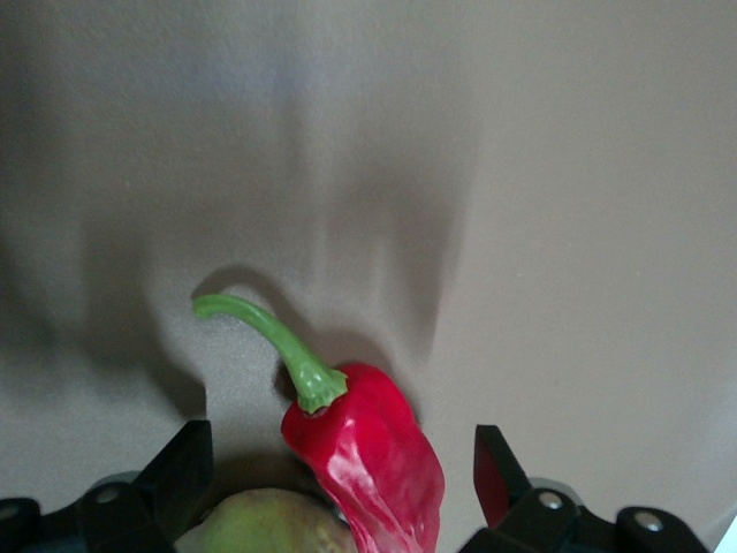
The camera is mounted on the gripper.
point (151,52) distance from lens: 10.6 cm
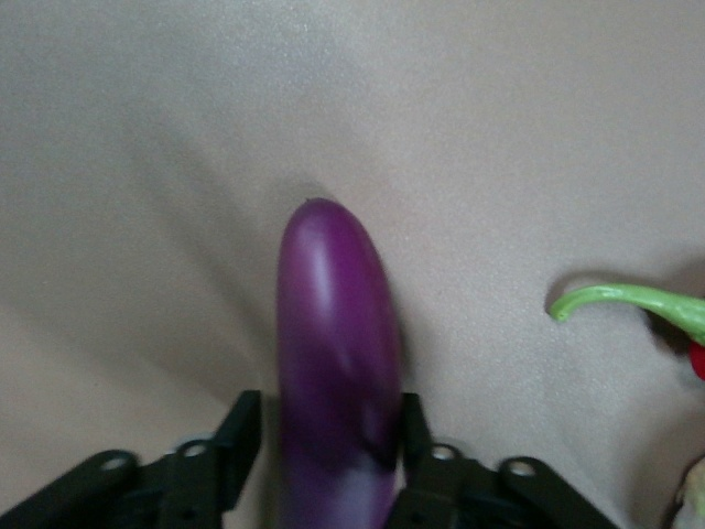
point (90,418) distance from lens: 16.6 cm
